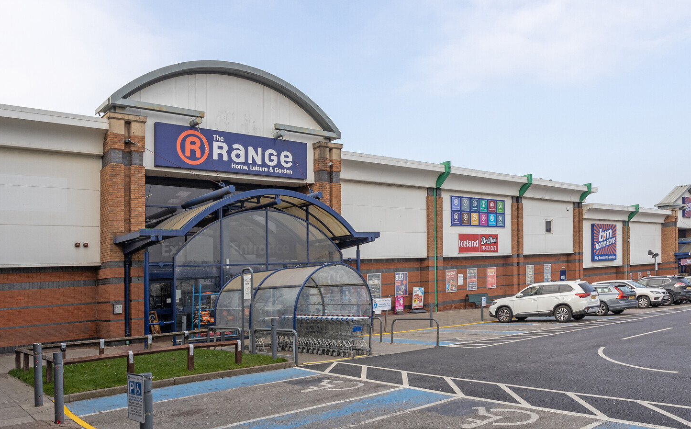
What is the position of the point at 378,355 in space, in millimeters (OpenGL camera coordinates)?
(897, -3782, -15947)

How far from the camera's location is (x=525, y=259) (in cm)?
3692

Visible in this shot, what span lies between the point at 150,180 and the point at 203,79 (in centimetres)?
421

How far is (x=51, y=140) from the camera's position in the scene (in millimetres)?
19698

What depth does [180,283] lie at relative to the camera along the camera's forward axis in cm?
2182

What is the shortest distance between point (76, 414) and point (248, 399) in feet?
8.80

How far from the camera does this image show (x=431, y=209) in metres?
31.4

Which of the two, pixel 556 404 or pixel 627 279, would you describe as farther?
pixel 627 279

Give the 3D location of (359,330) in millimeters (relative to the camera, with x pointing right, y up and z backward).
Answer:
(418, -3363, -17309)

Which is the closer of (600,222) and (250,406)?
(250,406)

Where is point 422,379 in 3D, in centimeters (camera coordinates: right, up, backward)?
(157, -333, -1195)

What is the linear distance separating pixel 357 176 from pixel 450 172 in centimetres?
605

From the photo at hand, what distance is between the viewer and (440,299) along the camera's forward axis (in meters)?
32.0

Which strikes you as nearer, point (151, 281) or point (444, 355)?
point (444, 355)

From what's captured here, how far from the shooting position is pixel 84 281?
67.2ft

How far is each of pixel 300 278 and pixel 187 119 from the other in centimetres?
846

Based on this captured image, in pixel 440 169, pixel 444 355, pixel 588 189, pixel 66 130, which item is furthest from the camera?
pixel 588 189

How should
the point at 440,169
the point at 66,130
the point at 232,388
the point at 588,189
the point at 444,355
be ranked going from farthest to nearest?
the point at 588,189 → the point at 440,169 → the point at 66,130 → the point at 444,355 → the point at 232,388

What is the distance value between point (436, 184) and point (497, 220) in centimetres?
574

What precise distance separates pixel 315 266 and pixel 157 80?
9335 millimetres

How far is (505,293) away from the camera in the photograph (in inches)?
1409

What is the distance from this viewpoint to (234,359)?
48.4 ft

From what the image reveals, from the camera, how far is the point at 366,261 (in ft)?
94.3
